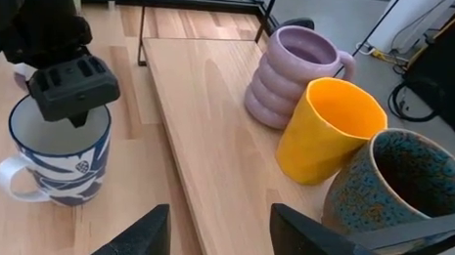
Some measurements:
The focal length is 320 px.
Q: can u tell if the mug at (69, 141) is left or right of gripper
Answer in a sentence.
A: The side of the gripper that the mug at (69, 141) is on is the left.
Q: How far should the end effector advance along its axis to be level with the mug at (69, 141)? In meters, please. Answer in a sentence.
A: The approach-axis offset between the TCP and the mug at (69, 141) is 0.200 meters.
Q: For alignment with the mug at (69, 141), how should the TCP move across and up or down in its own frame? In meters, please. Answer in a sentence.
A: In the gripper's own frame, pointing the fingers straight at the mug at (69, 141) calls for a shift of 0.133 meters left and 0.035 meters down.
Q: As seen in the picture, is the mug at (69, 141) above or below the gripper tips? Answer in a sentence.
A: The mug at (69, 141) appears above the gripper tips in the picture.
